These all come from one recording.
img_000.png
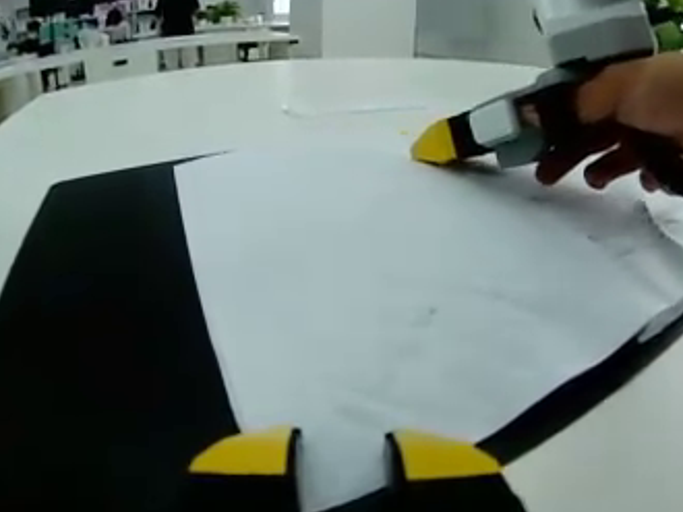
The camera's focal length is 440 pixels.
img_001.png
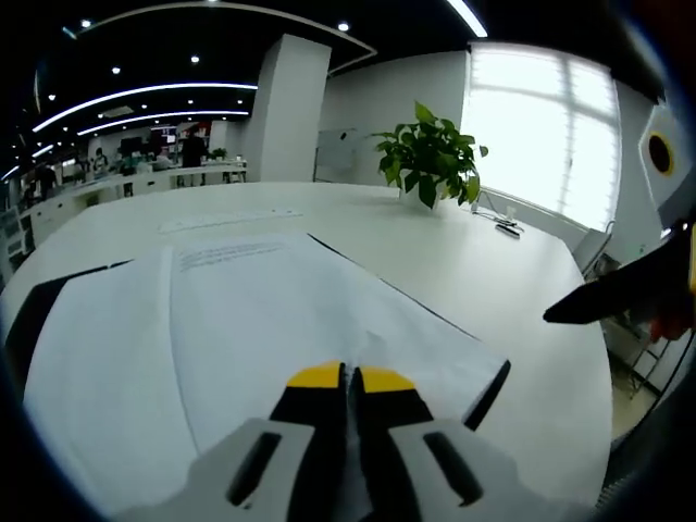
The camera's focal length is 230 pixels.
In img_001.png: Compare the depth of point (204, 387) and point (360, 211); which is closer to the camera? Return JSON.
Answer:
{"result": "point (204, 387)"}
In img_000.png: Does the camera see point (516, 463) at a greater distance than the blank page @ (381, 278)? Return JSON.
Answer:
{"result": false}
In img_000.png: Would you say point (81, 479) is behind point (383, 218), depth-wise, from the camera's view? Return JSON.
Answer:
{"result": false}
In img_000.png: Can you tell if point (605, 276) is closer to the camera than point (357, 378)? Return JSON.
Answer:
{"result": false}
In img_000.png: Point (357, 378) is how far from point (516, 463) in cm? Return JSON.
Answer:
{"result_cm": 6.1}
